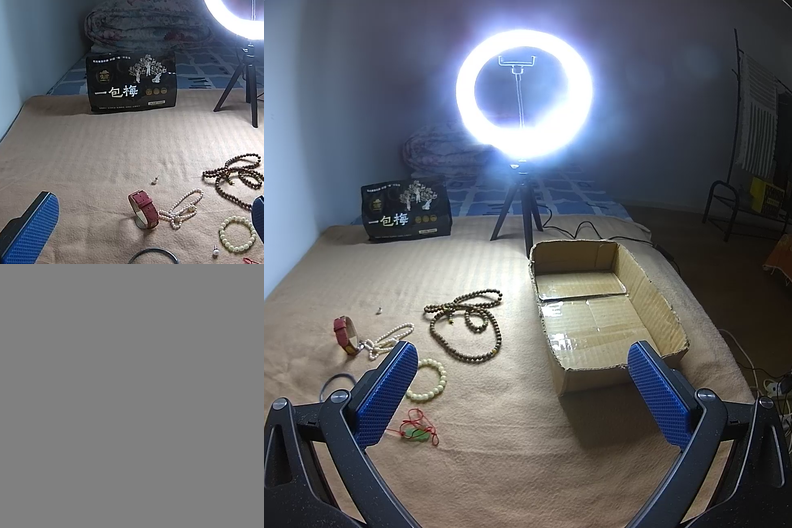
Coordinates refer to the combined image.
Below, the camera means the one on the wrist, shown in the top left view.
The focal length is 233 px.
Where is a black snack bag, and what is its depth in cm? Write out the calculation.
Position in the image: (131, 83)
Endpoints: (86, 84), (176, 76)
Apparent span = sqrt((176 - 86)^2 + (84 - 76)^2) = 90 px
True span: about 23.6 cm
Distance = focal length * true span / apparent span = 233 * 23.6 / 90 = 61.1 cm
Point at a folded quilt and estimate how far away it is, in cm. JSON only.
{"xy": [149, 20], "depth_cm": 114.2}
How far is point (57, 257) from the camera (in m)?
0.274
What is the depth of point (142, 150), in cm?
47.8
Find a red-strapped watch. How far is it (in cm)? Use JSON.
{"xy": [144, 209], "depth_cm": 29.6}
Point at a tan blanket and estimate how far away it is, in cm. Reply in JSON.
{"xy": [77, 155], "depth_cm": 46.6}
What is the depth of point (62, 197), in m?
0.370
